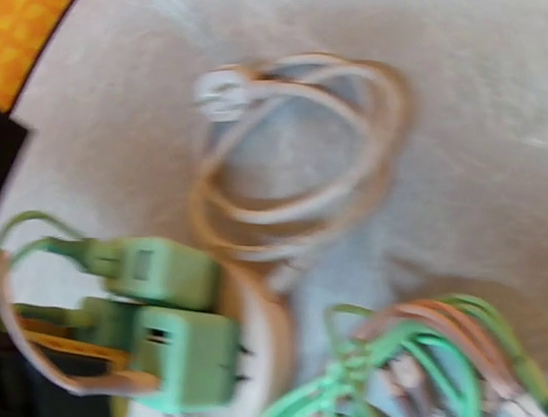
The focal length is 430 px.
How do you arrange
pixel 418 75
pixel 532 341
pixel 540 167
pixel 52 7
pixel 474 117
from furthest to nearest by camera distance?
pixel 52 7
pixel 418 75
pixel 474 117
pixel 540 167
pixel 532 341

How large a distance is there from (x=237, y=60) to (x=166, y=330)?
20.2 centimetres

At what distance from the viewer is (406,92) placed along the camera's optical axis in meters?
0.22

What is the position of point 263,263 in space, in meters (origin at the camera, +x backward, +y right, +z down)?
(-0.229, -0.005, 0.030)

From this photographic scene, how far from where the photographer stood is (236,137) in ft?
0.87

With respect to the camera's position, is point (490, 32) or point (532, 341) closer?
point (532, 341)

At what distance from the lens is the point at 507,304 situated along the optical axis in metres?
0.17

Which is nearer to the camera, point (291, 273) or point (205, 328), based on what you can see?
point (205, 328)

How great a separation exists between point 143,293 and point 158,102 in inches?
7.66

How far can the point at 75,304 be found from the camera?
0.978 ft

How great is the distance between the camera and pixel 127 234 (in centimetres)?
28.9

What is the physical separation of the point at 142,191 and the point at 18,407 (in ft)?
0.64

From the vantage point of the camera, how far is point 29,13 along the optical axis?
0.50 meters

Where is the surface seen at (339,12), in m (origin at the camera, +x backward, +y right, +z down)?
(-0.261, 0.040, -0.132)

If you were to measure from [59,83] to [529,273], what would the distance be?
47.9cm

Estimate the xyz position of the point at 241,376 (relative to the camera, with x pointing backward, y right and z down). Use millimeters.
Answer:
(-182, -15, 75)

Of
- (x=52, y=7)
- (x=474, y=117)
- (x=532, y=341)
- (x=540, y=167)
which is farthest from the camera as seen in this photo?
(x=52, y=7)

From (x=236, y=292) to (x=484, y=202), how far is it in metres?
0.12

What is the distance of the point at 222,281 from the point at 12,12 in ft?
1.84

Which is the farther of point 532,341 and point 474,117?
point 474,117

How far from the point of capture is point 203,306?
181 millimetres

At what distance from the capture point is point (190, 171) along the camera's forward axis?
0.28 m

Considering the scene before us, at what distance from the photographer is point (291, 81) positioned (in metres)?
0.25
